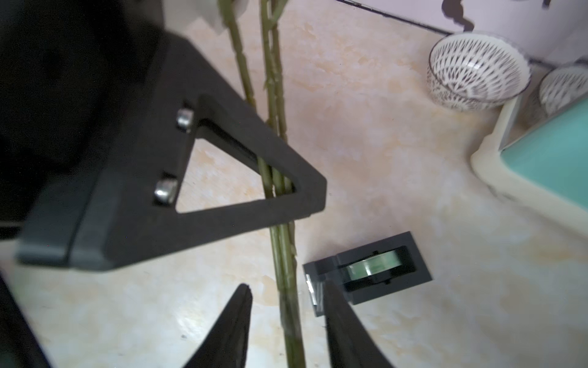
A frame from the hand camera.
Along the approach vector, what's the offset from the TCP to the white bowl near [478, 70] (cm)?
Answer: Still 27.6 centimetres.
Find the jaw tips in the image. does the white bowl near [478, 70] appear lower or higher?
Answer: In the image, the white bowl near [478, 70] appears higher than the jaw tips.
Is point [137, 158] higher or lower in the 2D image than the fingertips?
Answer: In the 2D image, point [137, 158] appears higher than the fingertips.
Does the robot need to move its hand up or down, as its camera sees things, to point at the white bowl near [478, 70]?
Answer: Go up to aim at the white bowl near [478, 70].
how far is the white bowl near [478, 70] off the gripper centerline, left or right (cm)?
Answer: 28.1 centimetres to the right, more or less.
